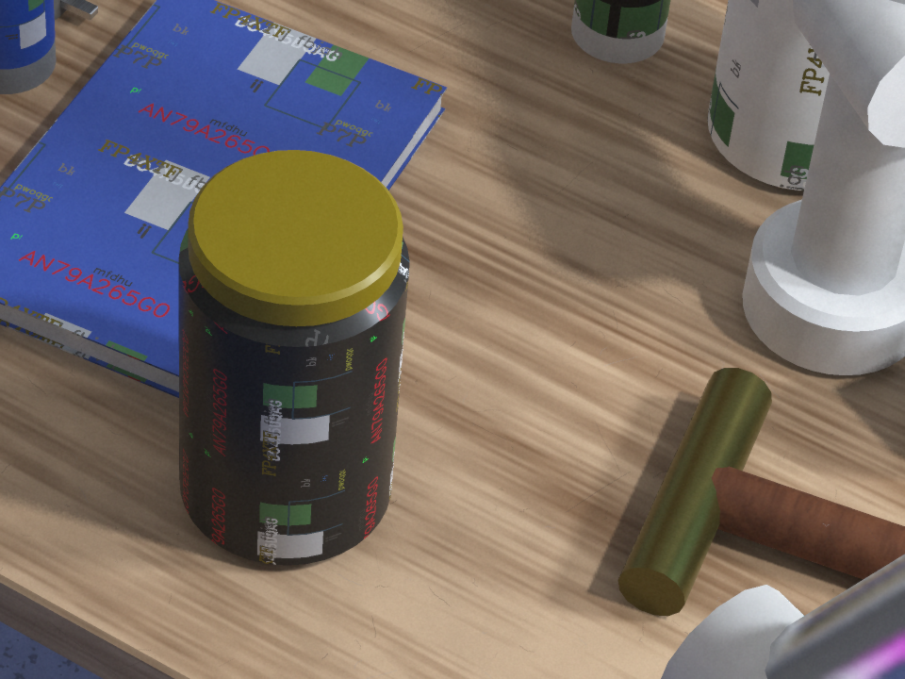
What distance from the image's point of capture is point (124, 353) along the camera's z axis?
3.904ft

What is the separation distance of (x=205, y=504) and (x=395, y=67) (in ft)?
0.928

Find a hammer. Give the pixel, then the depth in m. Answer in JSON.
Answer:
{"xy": [740, 505], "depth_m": 1.148}

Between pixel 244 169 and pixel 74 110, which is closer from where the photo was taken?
pixel 244 169

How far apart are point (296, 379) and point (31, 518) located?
0.502 ft

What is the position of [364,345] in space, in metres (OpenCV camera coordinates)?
(-0.031, 0.002, 1.055)

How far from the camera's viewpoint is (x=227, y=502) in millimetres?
1116

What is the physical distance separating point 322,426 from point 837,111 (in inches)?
9.39

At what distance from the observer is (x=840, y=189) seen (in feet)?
3.834

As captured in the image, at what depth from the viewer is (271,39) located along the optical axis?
131.8 cm

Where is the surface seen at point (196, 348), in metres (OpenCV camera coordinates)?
(-0.092, 0.003, 1.068)

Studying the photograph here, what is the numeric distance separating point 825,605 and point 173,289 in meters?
0.402

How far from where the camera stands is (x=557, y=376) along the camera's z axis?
1.215 meters

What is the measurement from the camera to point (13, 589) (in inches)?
44.43

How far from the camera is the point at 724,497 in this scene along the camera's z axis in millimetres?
1149

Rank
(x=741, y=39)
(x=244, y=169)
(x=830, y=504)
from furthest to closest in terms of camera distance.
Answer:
(x=741, y=39), (x=830, y=504), (x=244, y=169)

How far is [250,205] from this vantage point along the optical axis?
3.472 feet

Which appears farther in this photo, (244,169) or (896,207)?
(896,207)
